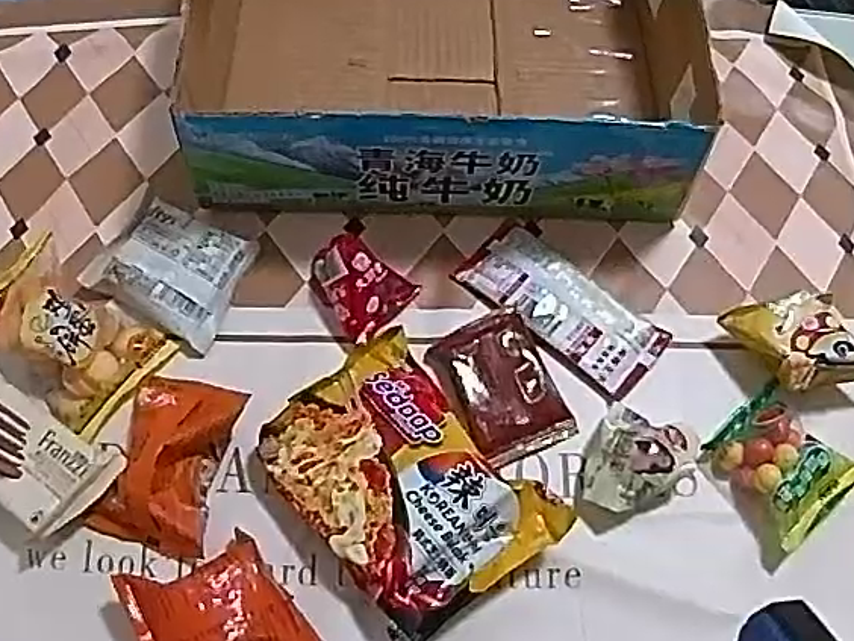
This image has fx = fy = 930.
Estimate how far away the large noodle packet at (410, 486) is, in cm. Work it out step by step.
Real span ≈ 15.1 cm
Edge pixels: (324, 379), (491, 586)
Span in the image = √((491 − 324)² + (586 − 379)²) = 266 px
Depth = focal length × real span ÷ span in the image = 930 × 15.1 ÷ 266 = 52.8 cm
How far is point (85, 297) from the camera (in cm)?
59.1
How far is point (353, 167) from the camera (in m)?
0.562
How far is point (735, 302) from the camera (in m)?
0.574
